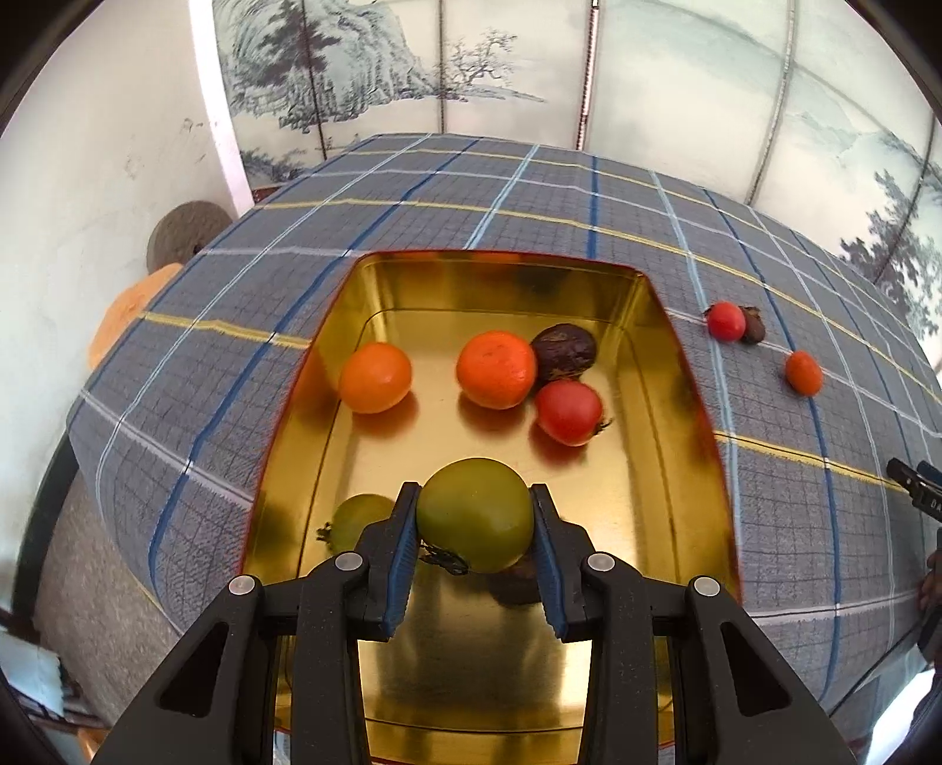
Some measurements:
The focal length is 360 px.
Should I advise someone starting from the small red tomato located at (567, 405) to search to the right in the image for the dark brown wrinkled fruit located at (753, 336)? Yes.
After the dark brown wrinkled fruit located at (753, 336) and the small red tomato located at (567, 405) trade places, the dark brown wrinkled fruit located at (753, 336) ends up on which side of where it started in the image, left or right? Left.
